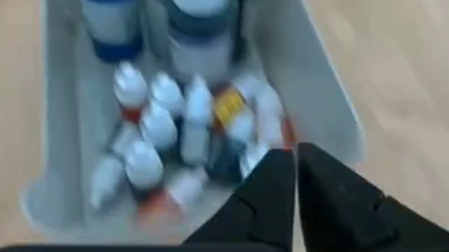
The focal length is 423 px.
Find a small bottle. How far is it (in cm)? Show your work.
Location: (169, 136)
Edge pixels: (146, 116), (175, 140)
Size in pixels = sqrt((175 - 146)**2 + (140 - 116)**2) = 38 px
Real size ~ 2.0 cm
Distance from the camera = focal length * real size / size in pixels = 423 * 2.0 / 38 = 22.3 cm
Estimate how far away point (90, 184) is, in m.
0.23
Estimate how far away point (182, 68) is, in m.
0.24
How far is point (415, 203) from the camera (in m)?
0.25
